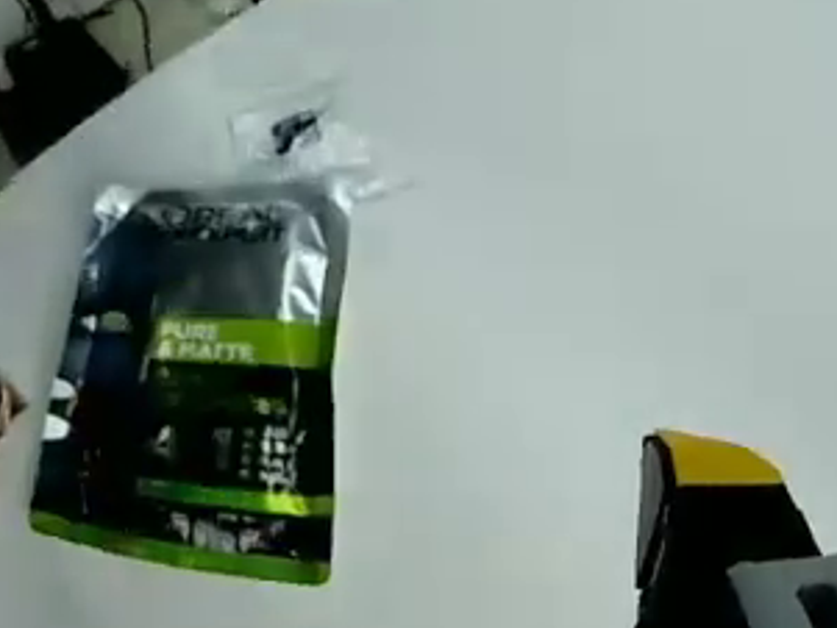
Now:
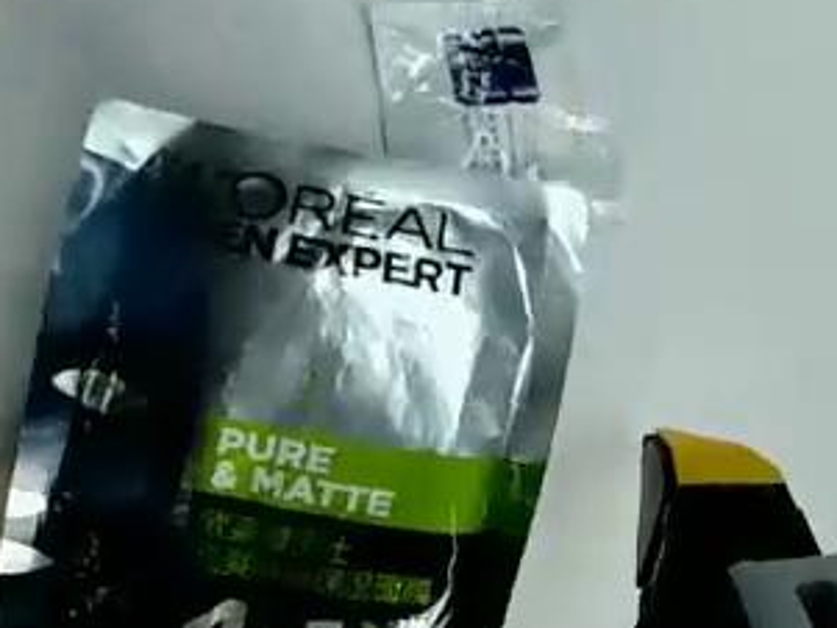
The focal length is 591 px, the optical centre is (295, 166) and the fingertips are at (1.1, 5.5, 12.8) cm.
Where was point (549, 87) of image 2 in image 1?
[326, 135]
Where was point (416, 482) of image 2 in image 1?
[265, 337]
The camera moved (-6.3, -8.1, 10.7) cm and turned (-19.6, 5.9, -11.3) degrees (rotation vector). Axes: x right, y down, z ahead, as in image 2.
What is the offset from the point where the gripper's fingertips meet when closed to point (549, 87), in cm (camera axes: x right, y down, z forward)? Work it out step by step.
In image 1: (326, 135)
Lens distortion: large, but it mostly cancels out here
Without the rotation = (326, 135) rotated by (19.6, -5.9, 11.3) degrees = (292, -77)
Parallax in x = 292 - 549 = -257 px
Pixels from centre = 292 - 295 = -3 px
Depth = (focal length · move right - pixels from centre · move ahead) / parallax = (591 · (-6.3) - (-3) · 10.7) / (-257) = (-3723.3 - (-32.1)) / (-257) = -3691.2 / (-257) = 14.4 cm
Right of the camera ≈ 6.7 cm
Down from the camera ≈ -2.1 cm
Offset = (right, down, depth) - fingertips = (6.7, -2.1, 14.4) - (1.1, 5.5, 12.8) = (5.6, -7.6, 1.6) cm
Between the fingers? no
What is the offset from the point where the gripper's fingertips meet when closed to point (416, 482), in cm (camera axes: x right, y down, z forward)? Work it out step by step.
In image 1: (265, 337)
Lens distortion: too large to triangulate
Depth ≈ 10.7 cm
Right of the camera ≈ 2.5 cm
Down from the camera ≈ 6.5 cm
Offset = (right, down, depth) - fingertips = (2.5, 6.5, 10.7) - (1.1, 5.5, 12.8) = (1.4, 1.0, -2.1) cm
Between the fingers? yes
